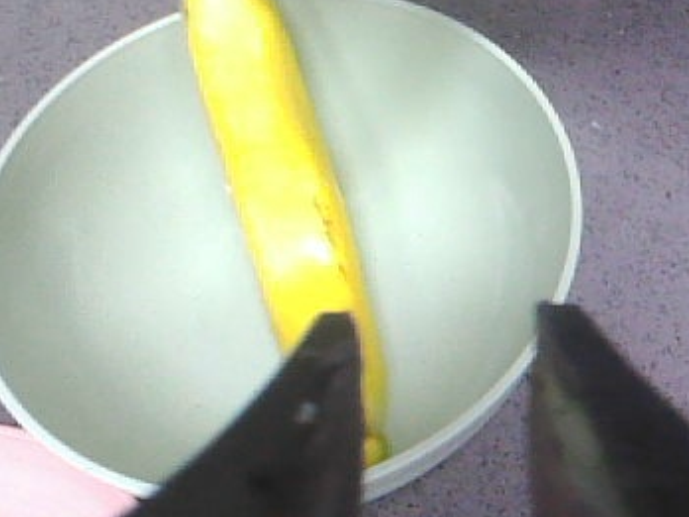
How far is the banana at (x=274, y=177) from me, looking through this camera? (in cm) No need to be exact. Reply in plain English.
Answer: The banana at (x=274, y=177) has a depth from the camera of 35 centimetres.
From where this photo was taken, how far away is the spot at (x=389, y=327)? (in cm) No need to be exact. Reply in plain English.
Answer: In this image, the depth of the spot at (x=389, y=327) is roughly 38 centimetres.
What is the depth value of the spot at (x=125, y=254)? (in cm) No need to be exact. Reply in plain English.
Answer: The spot at (x=125, y=254) appears at a camera distance of 38 centimetres.
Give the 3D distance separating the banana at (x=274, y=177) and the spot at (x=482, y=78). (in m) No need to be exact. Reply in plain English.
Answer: Between the banana at (x=274, y=177) and the spot at (x=482, y=78), the distance is 0.08 metres.
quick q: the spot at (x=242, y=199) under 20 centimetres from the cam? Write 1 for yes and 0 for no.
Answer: 0
